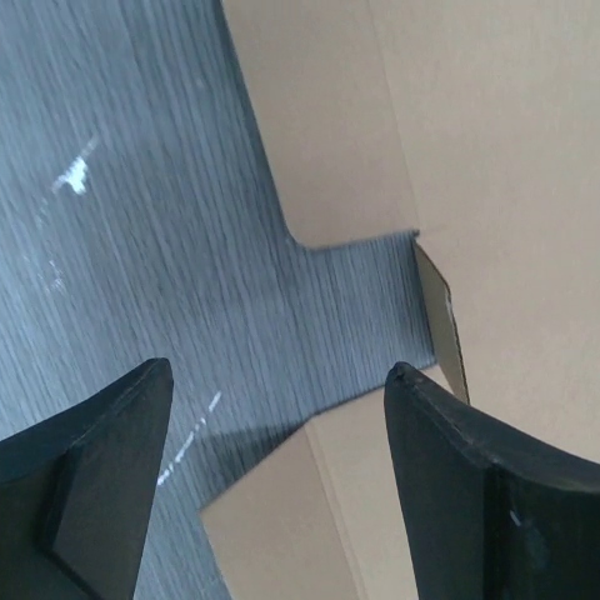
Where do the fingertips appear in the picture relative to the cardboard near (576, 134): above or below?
below

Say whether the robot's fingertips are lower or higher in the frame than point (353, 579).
higher

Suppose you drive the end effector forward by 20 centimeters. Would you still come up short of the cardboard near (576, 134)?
no

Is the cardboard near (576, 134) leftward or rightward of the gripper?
right

